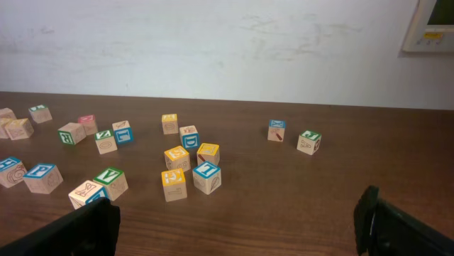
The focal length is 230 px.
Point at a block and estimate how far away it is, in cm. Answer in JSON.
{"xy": [43, 178], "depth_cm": 32.4}
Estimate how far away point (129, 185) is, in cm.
34.9
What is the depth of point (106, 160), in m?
0.404
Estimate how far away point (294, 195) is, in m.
0.331
